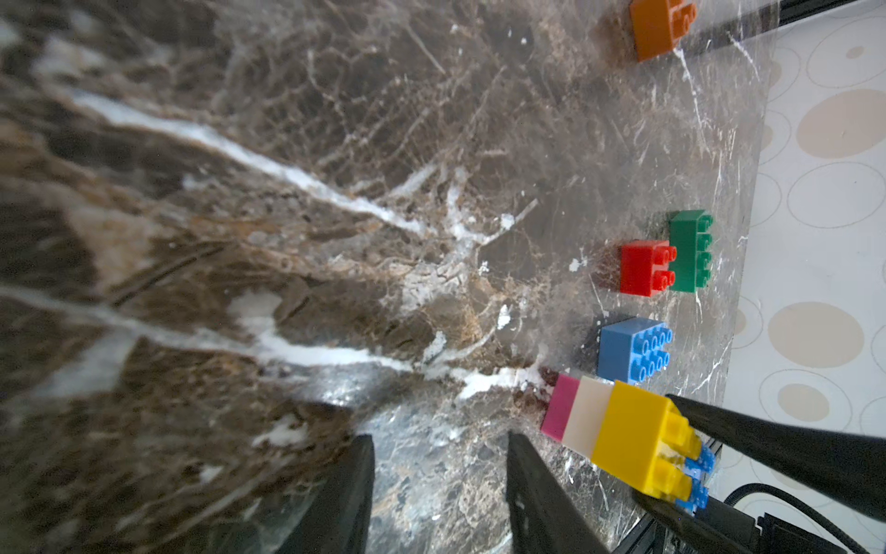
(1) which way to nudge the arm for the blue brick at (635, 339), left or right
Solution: right
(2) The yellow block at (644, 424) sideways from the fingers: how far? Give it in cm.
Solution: 7.6 cm to the right
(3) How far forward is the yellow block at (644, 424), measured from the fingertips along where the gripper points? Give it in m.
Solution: about 0.017 m
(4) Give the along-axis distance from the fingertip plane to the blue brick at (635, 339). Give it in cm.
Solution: about 9.4 cm
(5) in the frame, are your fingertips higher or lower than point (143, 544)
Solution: higher
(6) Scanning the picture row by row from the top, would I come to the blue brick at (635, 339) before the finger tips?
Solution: yes
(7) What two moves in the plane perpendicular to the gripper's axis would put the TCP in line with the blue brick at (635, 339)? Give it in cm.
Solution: 12.3 cm to the right; 3.2 cm down
